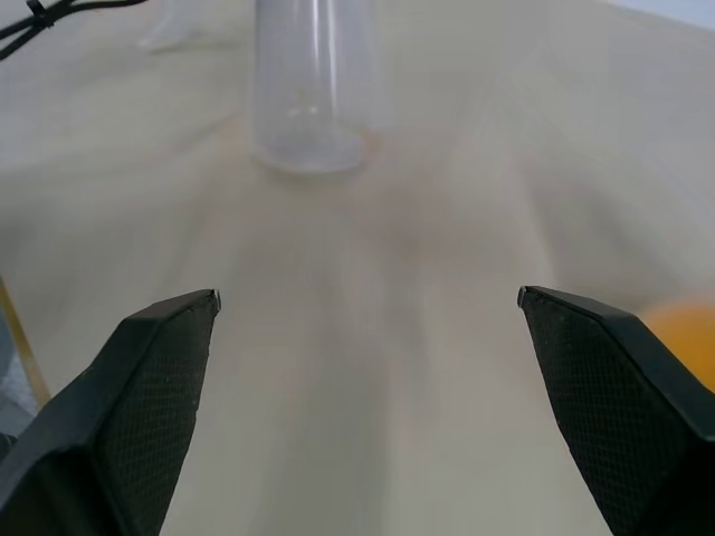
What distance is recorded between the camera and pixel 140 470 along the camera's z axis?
0.205ft

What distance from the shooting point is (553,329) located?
0.287 feet

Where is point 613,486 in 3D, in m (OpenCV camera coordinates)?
(0.041, 0.034, 0.067)

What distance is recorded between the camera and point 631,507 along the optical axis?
63 mm

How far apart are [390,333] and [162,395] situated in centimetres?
15.6

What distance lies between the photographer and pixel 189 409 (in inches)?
3.20

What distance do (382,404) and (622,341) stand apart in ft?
0.444

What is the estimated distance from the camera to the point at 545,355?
0.298ft

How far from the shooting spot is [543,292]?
0.095 meters

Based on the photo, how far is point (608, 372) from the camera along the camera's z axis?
68mm

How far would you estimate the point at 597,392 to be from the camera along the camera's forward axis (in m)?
0.071

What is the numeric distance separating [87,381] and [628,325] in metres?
0.083

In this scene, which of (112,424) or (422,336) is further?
(422,336)

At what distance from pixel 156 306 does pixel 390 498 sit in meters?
0.125

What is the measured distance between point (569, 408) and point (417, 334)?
136mm

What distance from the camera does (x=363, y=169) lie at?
0.308 metres

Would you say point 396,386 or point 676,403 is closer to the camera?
point 676,403

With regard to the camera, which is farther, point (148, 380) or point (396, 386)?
point (396, 386)

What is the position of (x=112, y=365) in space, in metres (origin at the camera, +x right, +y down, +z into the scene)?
(-0.035, 0.014, 0.064)

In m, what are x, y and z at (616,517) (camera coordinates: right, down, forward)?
(0.041, 0.039, 0.067)
